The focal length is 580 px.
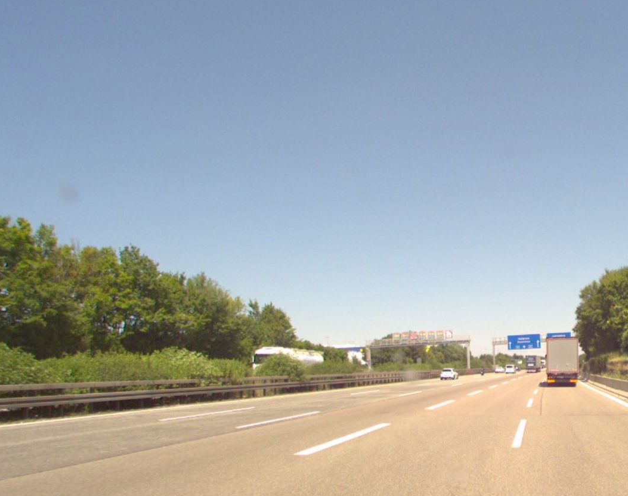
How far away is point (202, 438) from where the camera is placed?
1473 centimetres

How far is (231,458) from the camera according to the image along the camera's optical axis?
11.0 m

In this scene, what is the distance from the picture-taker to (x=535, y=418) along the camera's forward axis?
16266 mm

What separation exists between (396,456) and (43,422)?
14890 mm

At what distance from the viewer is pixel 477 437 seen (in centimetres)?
1229

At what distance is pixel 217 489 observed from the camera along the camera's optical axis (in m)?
8.06

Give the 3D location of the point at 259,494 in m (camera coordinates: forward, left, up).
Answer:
(7.53, 0.69, -3.07)

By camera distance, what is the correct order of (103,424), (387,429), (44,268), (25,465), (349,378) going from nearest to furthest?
(25,465), (387,429), (103,424), (349,378), (44,268)

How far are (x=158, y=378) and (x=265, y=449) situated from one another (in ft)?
56.3

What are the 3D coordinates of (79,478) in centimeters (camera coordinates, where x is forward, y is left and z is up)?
(967, 333, -343)

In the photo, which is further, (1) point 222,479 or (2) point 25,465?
(2) point 25,465

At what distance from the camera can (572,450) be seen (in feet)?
31.3

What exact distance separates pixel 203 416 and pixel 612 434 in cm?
1476

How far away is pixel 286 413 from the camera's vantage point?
864 inches

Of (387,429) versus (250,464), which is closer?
(250,464)

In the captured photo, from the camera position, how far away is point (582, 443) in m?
10.4

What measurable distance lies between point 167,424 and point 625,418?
13951mm

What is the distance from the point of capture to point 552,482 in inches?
270

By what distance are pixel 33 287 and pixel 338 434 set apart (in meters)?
49.6

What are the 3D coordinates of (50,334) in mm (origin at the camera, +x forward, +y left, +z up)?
(57126, 20561, -7684)

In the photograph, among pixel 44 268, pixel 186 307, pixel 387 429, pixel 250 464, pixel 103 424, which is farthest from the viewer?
pixel 186 307

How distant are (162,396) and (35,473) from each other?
1725 centimetres

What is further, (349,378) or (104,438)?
(349,378)
